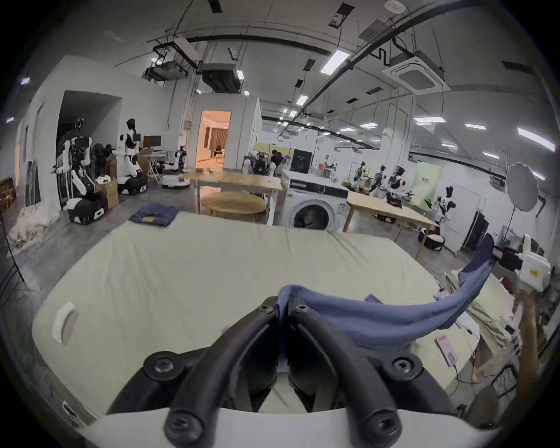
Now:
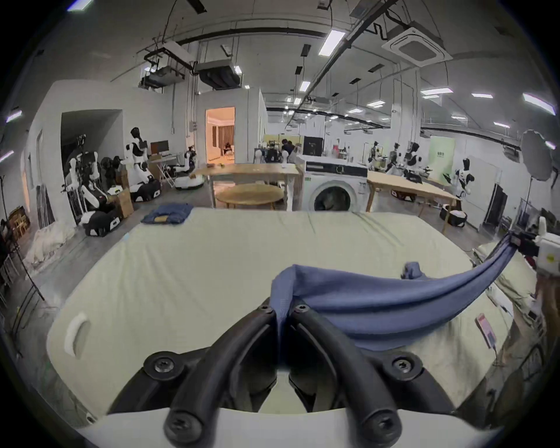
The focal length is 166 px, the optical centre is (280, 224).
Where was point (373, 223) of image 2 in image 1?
[346, 244]
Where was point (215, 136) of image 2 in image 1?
[207, 138]
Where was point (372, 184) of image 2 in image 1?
[352, 206]
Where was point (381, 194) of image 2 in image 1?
[361, 214]
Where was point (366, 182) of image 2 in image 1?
[346, 203]
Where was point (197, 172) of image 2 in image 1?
[186, 175]
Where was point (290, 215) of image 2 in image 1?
[270, 229]
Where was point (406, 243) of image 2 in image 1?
[375, 265]
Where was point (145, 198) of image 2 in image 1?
[131, 192]
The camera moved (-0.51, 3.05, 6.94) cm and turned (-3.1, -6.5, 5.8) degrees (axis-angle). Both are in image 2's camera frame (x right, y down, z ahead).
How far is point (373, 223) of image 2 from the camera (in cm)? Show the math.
Match in image 1: (346, 244)
Lens distortion: too large to triangulate
Depth by eye: about 88.4 cm
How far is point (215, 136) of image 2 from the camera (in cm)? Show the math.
Match in image 1: (207, 138)
Lens distortion: too large to triangulate
Depth by eye: about 589.4 cm
